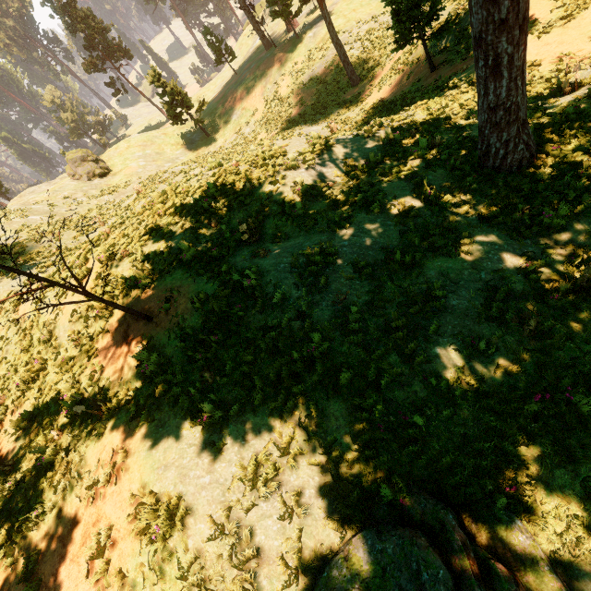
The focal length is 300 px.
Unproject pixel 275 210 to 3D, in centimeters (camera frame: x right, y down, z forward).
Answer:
(-63, -271, 939)

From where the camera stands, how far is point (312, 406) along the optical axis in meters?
5.69

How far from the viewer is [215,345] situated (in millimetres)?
6684

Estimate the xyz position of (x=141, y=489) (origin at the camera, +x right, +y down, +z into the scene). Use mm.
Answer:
(-2856, 3610, 5488)

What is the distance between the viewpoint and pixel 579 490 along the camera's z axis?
4230mm

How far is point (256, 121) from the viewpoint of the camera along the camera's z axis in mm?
33281

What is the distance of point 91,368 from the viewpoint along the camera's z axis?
849 centimetres

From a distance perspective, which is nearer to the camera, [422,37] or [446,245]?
[446,245]

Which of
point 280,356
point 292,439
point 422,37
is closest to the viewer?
point 292,439

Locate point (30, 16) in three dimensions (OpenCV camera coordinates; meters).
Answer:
(-66.60, -70.07, 74.12)

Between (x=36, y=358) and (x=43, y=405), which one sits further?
(x=36, y=358)

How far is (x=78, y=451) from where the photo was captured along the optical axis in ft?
22.4

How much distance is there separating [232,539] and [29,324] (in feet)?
35.6

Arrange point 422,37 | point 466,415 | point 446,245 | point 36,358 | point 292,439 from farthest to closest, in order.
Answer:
point 422,37 > point 36,358 > point 446,245 > point 292,439 > point 466,415

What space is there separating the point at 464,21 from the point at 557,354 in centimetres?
1952

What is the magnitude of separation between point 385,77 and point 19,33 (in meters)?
107

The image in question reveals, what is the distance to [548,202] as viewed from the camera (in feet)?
22.9

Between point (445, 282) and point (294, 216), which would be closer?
point (445, 282)

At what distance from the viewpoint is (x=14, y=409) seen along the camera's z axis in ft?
30.0

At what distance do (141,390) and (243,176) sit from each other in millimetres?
7358

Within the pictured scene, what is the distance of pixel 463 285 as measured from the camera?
21.0 feet

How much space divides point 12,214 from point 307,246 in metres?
33.1

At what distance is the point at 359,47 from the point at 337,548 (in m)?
36.4
